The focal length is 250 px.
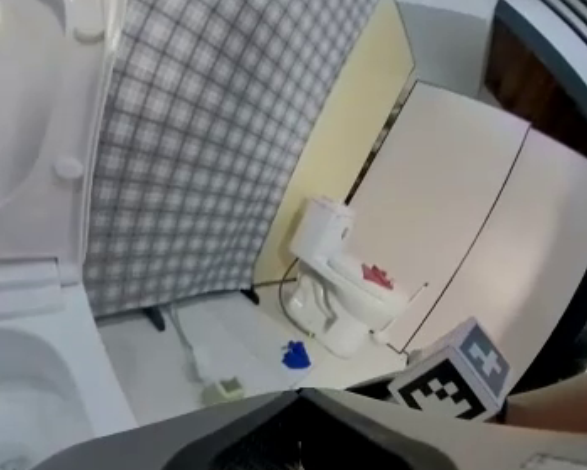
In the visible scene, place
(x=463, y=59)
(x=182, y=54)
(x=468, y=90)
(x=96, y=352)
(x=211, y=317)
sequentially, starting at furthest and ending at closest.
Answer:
1. (x=468, y=90)
2. (x=463, y=59)
3. (x=211, y=317)
4. (x=182, y=54)
5. (x=96, y=352)

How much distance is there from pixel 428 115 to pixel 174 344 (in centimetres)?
202.1

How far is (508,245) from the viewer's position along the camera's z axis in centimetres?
128.4

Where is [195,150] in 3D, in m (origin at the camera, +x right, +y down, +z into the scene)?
(-0.300, -0.264, 0.745)

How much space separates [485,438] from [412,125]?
197.8cm

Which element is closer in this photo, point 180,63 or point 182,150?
point 180,63

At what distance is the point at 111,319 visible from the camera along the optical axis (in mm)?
771

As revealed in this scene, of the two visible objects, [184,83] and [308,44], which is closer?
[184,83]

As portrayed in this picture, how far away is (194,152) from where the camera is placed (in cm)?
74.4

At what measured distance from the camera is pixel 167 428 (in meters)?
0.064

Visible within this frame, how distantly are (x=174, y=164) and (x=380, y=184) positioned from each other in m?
1.416

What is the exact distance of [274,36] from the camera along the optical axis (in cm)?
72.5

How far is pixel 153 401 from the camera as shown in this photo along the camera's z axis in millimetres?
590

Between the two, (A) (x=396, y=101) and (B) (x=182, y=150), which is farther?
(A) (x=396, y=101)

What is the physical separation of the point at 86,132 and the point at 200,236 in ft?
2.204

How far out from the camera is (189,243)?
90.8 cm

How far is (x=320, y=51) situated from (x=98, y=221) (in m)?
0.986

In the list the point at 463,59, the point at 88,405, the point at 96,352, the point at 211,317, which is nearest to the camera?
the point at 88,405

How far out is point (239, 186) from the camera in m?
0.971

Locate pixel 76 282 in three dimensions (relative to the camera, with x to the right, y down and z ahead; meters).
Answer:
(-0.345, 0.070, 0.327)

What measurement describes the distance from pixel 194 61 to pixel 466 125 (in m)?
1.701

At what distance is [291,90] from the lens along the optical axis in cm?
90.9

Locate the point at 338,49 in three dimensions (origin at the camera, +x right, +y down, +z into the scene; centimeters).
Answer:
(19.4, -80.0, 96.5)
